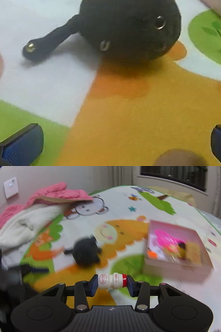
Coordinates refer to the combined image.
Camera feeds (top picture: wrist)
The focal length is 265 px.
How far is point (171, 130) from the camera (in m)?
0.178
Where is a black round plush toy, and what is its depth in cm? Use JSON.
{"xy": [129, 22], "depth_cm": 19.8}
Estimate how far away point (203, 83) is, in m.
0.225
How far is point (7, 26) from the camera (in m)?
0.255
